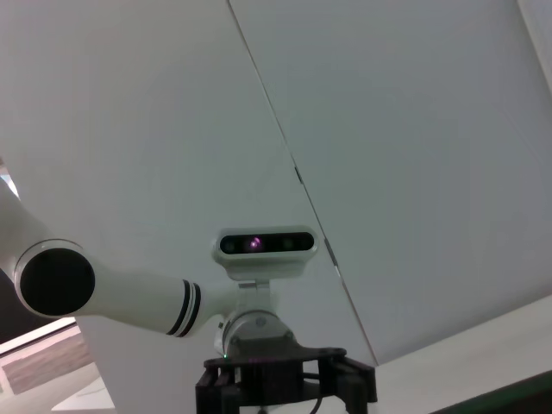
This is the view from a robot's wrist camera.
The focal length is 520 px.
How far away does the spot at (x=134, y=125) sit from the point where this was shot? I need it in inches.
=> Approx. 30.9 in
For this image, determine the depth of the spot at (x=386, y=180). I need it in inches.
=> Approx. 31.9 in
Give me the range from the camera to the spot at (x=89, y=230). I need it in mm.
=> Approx. 790 mm
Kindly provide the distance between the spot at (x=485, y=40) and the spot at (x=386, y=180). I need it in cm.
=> Approx. 26.1 cm
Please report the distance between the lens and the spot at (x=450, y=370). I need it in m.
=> Approx. 0.740 m
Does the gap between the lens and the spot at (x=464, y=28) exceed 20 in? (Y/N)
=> Y
